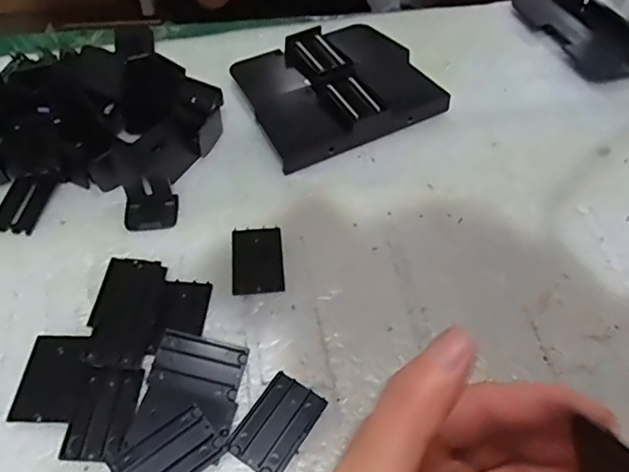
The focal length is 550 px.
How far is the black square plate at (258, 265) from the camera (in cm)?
39.5
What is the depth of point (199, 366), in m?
0.34
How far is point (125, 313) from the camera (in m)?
0.36
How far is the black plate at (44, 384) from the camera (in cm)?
33.3
